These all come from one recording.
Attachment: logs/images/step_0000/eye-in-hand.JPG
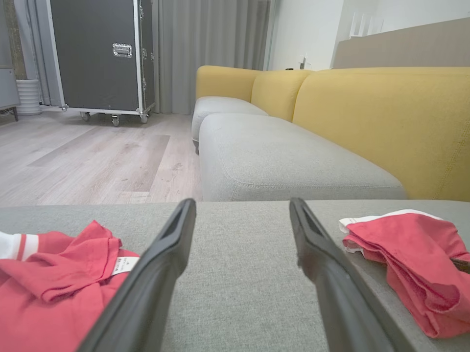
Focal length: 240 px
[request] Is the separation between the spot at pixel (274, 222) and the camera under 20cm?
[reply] No.
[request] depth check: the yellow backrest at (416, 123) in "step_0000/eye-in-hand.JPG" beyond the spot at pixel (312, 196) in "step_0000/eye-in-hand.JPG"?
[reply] Yes.
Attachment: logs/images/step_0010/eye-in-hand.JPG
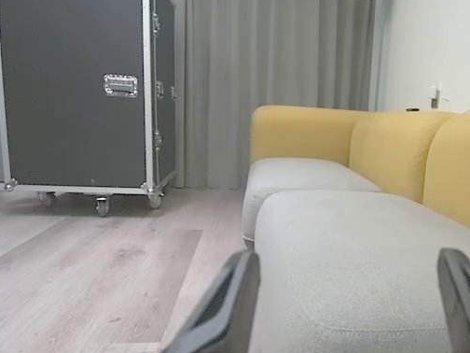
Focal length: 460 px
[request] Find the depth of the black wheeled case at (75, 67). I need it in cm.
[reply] Roughly 253.6cm.
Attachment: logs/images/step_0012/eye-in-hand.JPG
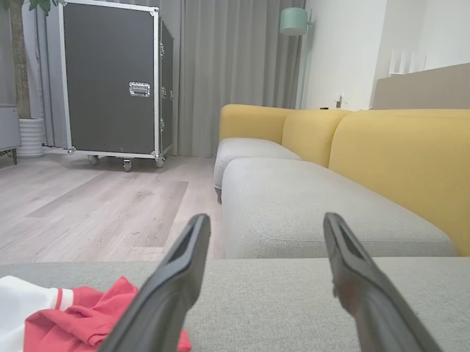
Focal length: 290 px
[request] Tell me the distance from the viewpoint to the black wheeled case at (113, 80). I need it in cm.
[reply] Roughly 243.0cm.
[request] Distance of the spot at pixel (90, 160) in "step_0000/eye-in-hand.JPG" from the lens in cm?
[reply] Roughly 150.1cm.
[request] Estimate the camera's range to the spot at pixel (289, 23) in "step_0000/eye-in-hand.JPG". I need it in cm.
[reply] Roughly 252.9cm.
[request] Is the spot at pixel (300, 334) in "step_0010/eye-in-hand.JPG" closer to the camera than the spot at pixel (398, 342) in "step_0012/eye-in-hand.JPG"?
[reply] No.
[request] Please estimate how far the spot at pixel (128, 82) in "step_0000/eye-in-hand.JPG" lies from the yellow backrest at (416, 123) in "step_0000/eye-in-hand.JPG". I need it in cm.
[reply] Roughly 228.1cm.
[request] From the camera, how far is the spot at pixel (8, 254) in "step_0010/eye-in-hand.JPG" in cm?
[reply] Roughly 200.0cm.
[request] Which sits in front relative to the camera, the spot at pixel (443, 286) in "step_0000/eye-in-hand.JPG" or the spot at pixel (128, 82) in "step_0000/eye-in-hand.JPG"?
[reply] The spot at pixel (443, 286) in "step_0000/eye-in-hand.JPG".
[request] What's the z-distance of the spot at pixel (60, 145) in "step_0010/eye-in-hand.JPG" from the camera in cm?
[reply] Roughly 258.8cm.
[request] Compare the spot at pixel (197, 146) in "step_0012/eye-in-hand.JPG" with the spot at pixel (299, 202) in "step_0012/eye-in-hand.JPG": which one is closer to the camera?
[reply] The spot at pixel (299, 202) in "step_0012/eye-in-hand.JPG".
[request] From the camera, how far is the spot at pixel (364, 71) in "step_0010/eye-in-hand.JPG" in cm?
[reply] Roughly 361.1cm.
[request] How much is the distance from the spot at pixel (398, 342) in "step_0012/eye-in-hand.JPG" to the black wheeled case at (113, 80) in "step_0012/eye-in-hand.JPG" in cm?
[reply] Roughly 268.5cm.
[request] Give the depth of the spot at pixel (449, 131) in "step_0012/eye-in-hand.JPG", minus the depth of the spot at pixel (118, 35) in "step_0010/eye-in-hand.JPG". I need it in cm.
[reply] -169.8cm.
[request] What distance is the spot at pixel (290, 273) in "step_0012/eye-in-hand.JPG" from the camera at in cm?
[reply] Roughly 40.9cm.
